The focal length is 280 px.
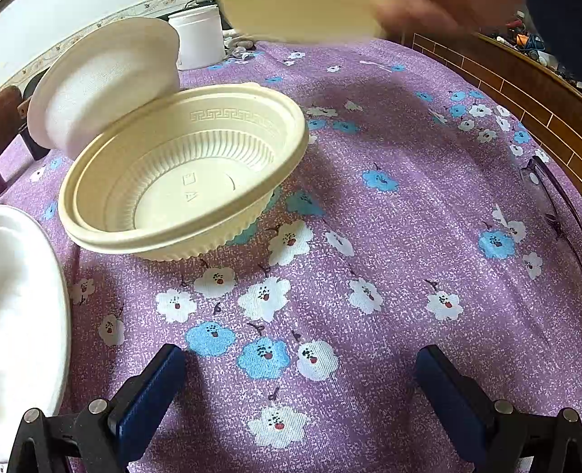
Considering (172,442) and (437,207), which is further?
(437,207)

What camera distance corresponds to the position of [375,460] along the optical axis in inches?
2.99

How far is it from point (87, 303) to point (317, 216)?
14.2cm

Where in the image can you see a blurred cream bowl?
(299, 7)

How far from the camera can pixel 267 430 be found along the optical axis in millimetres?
89

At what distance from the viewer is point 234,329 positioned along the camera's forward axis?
0.386ft

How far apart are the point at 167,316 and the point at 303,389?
0.243 ft

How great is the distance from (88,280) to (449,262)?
212 mm

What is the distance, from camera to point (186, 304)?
0.416 ft

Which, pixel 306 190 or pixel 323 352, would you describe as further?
pixel 306 190

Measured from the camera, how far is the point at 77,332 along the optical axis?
115mm

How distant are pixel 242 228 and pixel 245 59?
0.384 meters

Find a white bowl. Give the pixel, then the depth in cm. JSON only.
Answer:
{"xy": [105, 85], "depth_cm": 13.7}

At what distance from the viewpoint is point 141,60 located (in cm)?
14.6

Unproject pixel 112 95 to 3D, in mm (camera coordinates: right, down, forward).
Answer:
(-122, -100, 144)

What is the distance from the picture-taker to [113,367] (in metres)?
0.105

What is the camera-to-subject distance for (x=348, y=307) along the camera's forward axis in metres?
0.118

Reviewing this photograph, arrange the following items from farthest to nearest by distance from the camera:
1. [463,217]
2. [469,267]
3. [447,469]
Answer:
[463,217], [469,267], [447,469]

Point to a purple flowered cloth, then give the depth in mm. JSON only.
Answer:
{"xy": [395, 234], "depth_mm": 148}

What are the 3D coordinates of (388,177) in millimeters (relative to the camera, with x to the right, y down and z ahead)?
(66, -41, 179)
